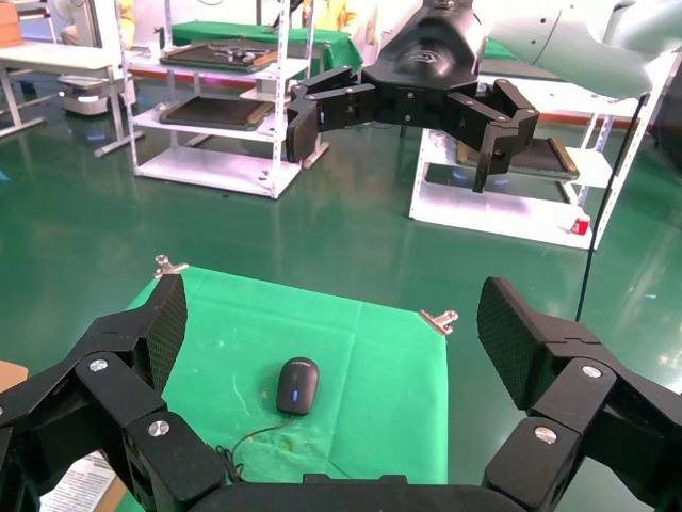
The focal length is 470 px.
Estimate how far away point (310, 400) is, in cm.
68.9
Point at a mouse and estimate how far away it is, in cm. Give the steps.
Pixel: (296, 385)
Edge pixels: (293, 414), (302, 357)
Size in pixels = √((302 − 293)² + (414 − 357)²) = 58 px
True size ≈ 8.5 cm
Distance = focal length × true size / size in pixels = 470 × 8.5 / 58 = 68.9 cm
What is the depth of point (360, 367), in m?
0.771
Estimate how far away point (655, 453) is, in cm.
9.4
